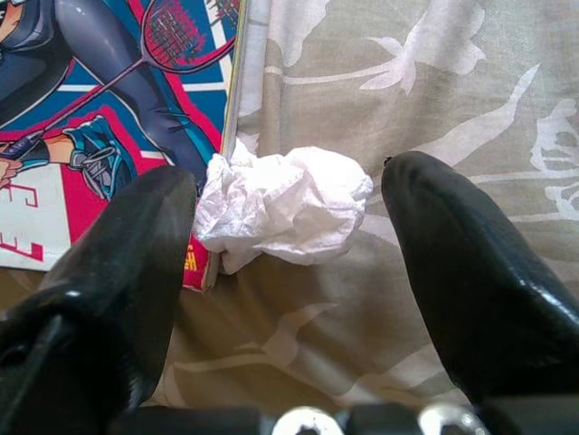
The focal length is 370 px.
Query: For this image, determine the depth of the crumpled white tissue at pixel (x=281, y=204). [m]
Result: about 0.094 meters
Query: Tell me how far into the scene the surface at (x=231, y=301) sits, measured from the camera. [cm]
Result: about 13.1 centimeters
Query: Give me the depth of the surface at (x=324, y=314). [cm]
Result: about 12.8 centimeters
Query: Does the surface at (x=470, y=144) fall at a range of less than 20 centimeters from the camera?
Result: yes
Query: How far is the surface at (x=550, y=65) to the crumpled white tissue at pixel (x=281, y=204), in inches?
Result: about 4.4 inches
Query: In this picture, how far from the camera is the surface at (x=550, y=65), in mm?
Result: about 127 millimeters
